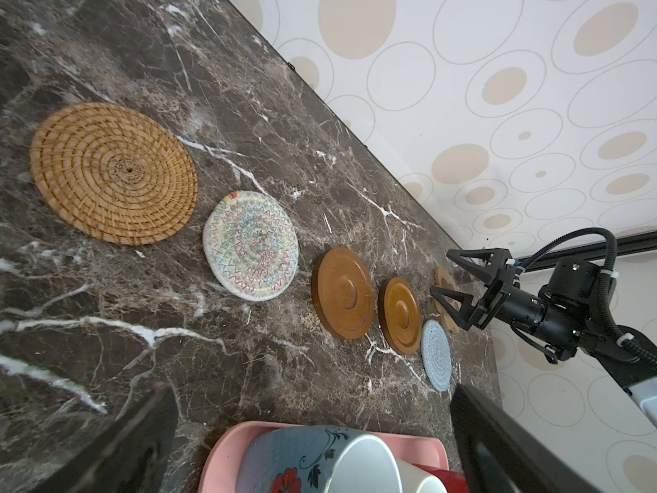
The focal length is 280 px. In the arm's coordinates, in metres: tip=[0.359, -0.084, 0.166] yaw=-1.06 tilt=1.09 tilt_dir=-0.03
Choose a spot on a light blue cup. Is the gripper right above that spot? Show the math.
Light blue cup: at (298, 461)
Going straight down, the gripper lands at: (156, 389)
Error right in the image ≈ 0.064 m
Error up in the image ≈ -0.038 m
Image right, in the arm's axes = (cos(yaw), sin(yaw)) = (cos(-1.06), sin(-1.06)) = (0.489, -0.872)
Image up, in the arm's axes = (-sin(yaw), cos(yaw)) = (0.872, 0.489)
Move = error right × image right + error up × image up = 0.064 × (0.489, -0.872) + (-0.038) × (0.872, 0.489) = (-0.002, -0.074) m
Goal = tip + move = (0.359, -0.084) + (-0.002, -0.074) = (0.357, -0.158) m
Distance to move = √((-0.002)² + (-0.074)²) = 0.074 m
Lined up (within 0.02 m)? 0.074 ≥ 0.02, so no
